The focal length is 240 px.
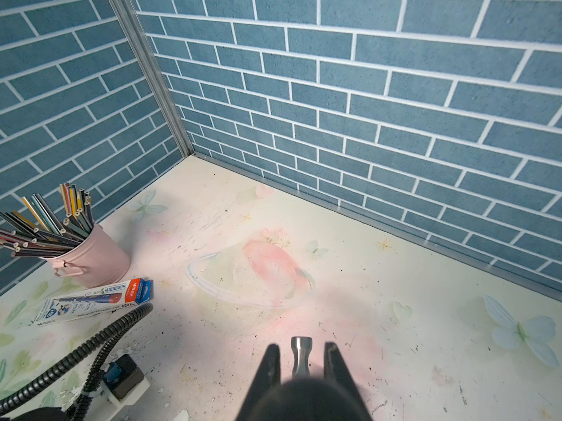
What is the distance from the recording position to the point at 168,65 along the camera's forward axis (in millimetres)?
656

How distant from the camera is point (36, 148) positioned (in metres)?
0.55

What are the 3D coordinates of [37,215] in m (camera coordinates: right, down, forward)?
(-0.436, 0.009, 0.458)

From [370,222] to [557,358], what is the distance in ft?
1.19

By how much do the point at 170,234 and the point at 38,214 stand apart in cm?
22.0

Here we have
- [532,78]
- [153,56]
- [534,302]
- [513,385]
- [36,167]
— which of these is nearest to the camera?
[532,78]

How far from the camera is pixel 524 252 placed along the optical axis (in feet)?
1.34

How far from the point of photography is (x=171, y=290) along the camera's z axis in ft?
1.60

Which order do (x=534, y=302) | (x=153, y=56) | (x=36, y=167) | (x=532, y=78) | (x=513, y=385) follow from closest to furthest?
(x=532, y=78)
(x=513, y=385)
(x=534, y=302)
(x=36, y=167)
(x=153, y=56)

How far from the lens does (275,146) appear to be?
613 millimetres

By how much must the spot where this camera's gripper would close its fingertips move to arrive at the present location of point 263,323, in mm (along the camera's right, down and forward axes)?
(-36, 137, 331)

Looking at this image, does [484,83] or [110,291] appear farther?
[110,291]

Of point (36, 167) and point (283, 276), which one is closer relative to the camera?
point (283, 276)

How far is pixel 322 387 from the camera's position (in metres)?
0.07

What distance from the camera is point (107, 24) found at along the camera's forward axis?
0.59m

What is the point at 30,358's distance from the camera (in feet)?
1.43

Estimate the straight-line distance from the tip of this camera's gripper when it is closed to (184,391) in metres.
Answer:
0.38

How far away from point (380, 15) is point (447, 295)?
446mm

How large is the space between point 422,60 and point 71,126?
2.413 feet

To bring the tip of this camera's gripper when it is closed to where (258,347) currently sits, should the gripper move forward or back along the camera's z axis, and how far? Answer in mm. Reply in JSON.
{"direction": "forward", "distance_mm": 306}

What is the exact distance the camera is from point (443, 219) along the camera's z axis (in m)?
0.46

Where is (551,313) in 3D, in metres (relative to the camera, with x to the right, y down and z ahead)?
(0.473, 0.168, 0.375)

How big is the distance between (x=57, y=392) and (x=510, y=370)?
0.71 meters

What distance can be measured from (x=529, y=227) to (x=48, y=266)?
3.180ft

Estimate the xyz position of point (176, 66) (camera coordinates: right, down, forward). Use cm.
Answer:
(-26.6, -34.5, 64.1)

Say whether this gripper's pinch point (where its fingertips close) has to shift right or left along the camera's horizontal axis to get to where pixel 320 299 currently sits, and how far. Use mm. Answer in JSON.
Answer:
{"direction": "right", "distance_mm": 70}

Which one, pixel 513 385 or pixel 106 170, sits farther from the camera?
pixel 106 170
